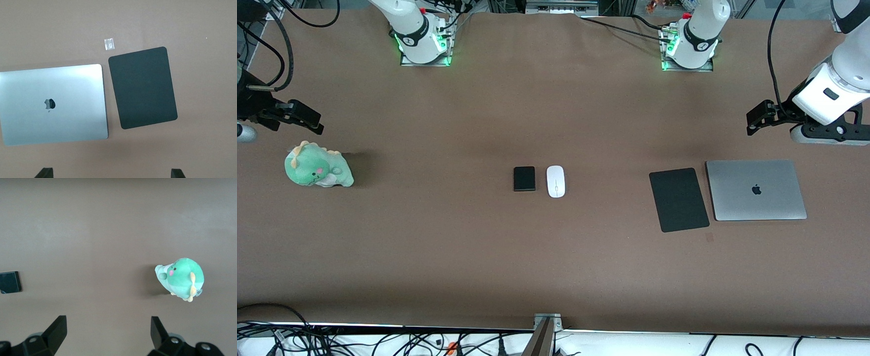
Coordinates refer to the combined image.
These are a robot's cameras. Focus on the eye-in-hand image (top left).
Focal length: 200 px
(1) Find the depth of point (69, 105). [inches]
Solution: 22.0 inches
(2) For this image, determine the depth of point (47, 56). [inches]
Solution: 22.2 inches
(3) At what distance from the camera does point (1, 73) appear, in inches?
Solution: 22.2 inches
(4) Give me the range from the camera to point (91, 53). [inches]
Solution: 21.9 inches
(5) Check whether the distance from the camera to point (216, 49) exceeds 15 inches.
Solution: yes
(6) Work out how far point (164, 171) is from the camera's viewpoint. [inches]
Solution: 22.4 inches
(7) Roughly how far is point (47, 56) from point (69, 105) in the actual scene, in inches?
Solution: 5.9 inches
